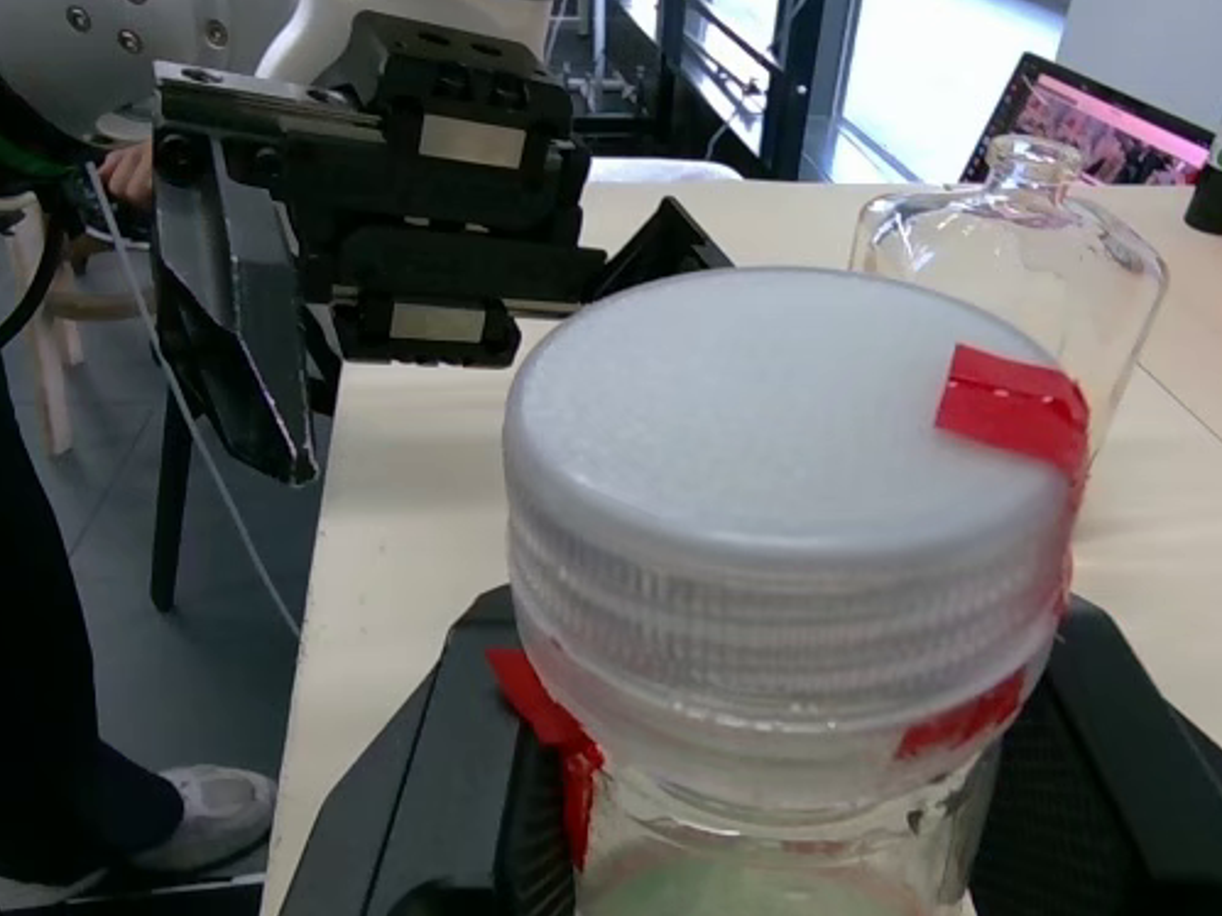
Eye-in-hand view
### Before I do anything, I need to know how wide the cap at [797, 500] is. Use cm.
3.6cm.

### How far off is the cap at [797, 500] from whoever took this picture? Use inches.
2.2in.

